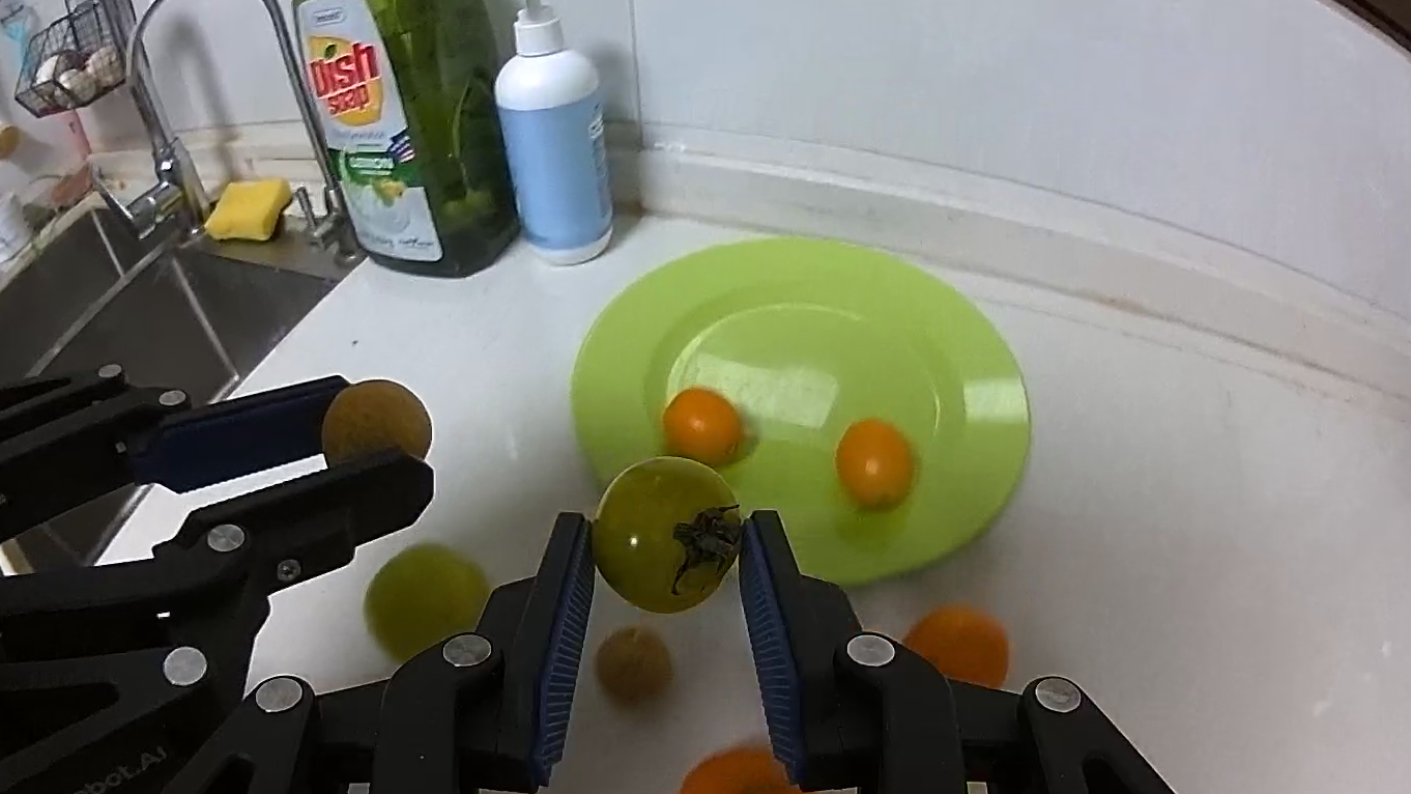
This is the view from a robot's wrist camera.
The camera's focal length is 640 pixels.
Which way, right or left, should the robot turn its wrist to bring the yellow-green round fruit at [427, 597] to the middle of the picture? Left.
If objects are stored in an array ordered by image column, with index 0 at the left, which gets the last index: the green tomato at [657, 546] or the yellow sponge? The green tomato.
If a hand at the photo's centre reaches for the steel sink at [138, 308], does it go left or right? Left.
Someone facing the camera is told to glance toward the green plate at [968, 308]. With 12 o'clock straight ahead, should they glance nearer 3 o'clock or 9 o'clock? 9 o'clock.
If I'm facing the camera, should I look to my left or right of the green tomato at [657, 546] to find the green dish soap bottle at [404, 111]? Right.
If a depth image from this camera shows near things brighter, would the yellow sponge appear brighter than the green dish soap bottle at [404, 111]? No.
